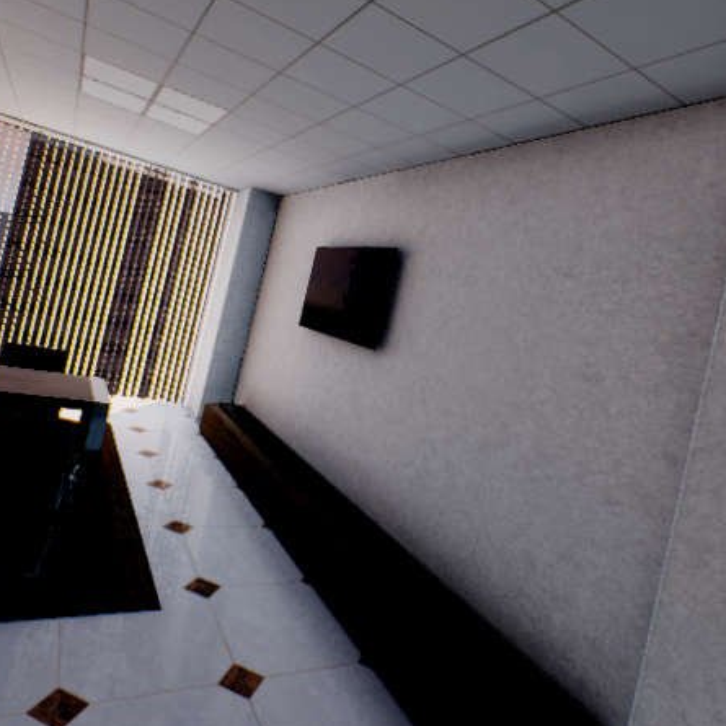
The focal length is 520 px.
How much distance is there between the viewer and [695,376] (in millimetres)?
2150

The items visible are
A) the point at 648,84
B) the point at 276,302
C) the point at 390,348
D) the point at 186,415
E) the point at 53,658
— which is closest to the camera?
the point at 648,84

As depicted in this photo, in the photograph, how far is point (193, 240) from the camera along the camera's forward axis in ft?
197

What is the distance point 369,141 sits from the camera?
11.9ft

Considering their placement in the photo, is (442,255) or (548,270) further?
(442,255)

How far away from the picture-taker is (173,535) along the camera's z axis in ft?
12.1

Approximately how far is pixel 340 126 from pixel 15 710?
345cm

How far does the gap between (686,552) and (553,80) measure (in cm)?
195

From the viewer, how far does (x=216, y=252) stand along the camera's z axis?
7129 millimetres

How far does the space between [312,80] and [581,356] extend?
2086 mm

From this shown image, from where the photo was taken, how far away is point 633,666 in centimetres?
225

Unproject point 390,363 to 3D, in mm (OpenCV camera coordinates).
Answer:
(199, -22, 3928)

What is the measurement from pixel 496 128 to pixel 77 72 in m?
2.99

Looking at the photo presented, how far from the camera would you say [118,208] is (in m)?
55.4

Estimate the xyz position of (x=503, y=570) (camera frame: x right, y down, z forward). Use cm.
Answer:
(71, 104, 284)

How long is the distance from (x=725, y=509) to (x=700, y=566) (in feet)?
0.64

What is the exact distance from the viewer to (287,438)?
5.21m

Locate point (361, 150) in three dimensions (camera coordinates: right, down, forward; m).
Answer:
(-0.02, -1.66, 3.89)

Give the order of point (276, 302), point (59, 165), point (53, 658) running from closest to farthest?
point (53, 658)
point (276, 302)
point (59, 165)

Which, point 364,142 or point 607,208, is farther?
point 364,142

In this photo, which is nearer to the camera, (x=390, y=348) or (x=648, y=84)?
(x=648, y=84)

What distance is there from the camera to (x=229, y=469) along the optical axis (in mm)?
5119

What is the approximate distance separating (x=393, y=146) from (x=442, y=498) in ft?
7.90
